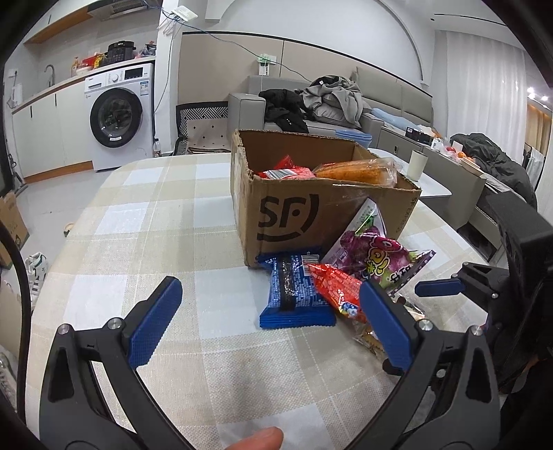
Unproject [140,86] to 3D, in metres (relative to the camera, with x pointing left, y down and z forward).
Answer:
(1.211, -1.227, 1.438)

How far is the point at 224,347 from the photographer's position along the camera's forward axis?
182mm

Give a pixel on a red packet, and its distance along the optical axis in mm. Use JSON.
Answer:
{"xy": [289, 171], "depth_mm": 272}

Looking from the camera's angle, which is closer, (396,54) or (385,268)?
(385,268)

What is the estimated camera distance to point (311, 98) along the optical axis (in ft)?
6.869

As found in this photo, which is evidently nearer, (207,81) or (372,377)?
(372,377)

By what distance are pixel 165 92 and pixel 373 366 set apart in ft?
7.420

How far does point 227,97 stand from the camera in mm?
2287

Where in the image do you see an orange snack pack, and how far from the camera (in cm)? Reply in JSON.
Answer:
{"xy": [358, 171], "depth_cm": 28.3}

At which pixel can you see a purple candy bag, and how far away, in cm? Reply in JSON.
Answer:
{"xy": [376, 255], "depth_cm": 20.8}

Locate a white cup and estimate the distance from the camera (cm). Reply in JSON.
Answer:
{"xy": [416, 164], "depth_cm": 96.6}

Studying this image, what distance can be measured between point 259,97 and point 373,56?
223.5 cm

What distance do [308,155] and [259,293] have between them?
0.266 m

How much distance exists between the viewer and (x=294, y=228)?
0.238 m

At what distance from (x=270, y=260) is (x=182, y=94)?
2.643m

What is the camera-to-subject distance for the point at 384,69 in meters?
2.446

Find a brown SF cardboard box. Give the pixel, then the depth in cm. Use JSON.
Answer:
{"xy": [294, 215], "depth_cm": 22.6}

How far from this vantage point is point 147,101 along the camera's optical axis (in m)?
1.558

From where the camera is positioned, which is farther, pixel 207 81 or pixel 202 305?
pixel 207 81

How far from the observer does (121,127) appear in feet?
5.347

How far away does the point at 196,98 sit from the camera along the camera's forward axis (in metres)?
2.201

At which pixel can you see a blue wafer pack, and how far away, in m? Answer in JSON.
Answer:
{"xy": [294, 294], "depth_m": 0.215}

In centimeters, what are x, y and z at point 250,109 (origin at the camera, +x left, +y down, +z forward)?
(17.1, -94.4, 169.2)
